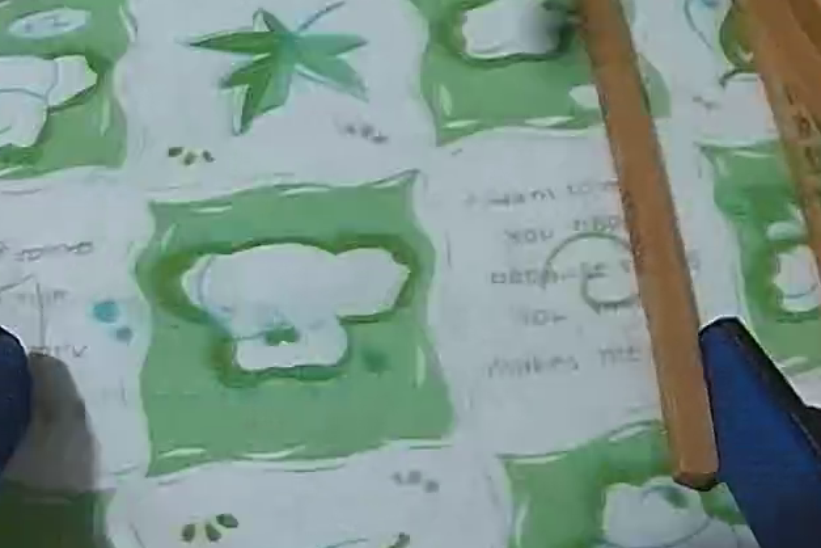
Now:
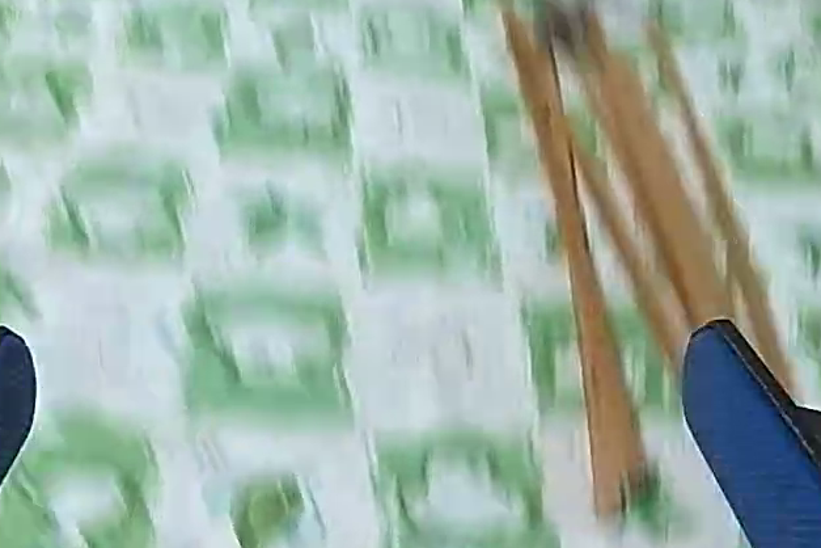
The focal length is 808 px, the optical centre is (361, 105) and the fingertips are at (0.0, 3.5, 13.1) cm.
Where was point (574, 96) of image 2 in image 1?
out of view
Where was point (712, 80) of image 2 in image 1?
out of view
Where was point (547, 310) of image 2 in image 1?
[751, 162]
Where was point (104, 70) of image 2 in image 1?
out of view
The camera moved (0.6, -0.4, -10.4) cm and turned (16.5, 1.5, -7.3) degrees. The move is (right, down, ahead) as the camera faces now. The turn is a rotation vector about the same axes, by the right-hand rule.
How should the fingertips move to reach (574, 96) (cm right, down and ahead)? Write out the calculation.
Same point in image 1: out of view, so can't triangulate
Depth ≈ 30.3 cm
Right of the camera ≈ 8.2 cm
Down from the camera ≈ -0.4 cm
From the fingertips = (right, down, depth) - fingertips = (8.2, -0.4, 30.3) - (0.0, 3.5, 13.1) = (8.2, -3.9, 17.2) cm
If I closed now, would that point be between the fingertips? no
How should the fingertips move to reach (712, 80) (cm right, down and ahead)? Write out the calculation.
Same point in image 1: out of view, so can't triangulate
Depth ≈ 31.9 cm
Right of the camera ≈ 14.9 cm
Down from the camera ≈ -1.1 cm
From the fingertips = (right, down, depth) - fingertips = (14.9, -1.1, 31.9) - (0.0, 3.5, 13.1) = (14.9, -4.6, 18.8) cm
If I closed now, would that point be between the fingertips? no
